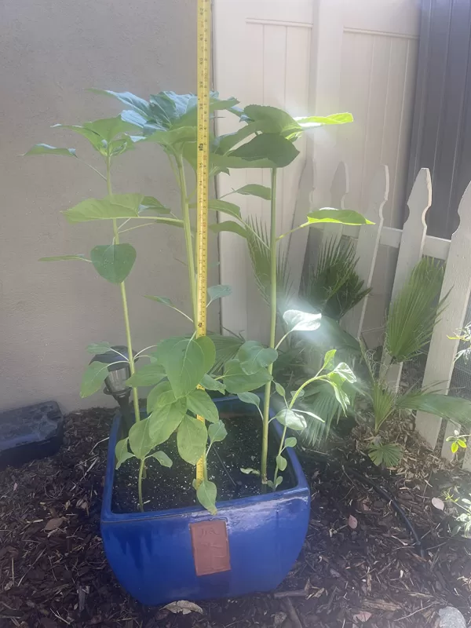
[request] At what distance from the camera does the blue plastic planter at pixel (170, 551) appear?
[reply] approximately 108 cm
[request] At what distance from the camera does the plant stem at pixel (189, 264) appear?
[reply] approximately 107 cm
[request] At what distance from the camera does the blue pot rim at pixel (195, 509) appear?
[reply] approximately 107 cm
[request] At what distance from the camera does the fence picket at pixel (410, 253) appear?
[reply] approximately 153 cm
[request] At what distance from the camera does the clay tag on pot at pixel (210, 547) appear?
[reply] approximately 109 cm
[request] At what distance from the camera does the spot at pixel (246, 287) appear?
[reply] approximately 182 cm
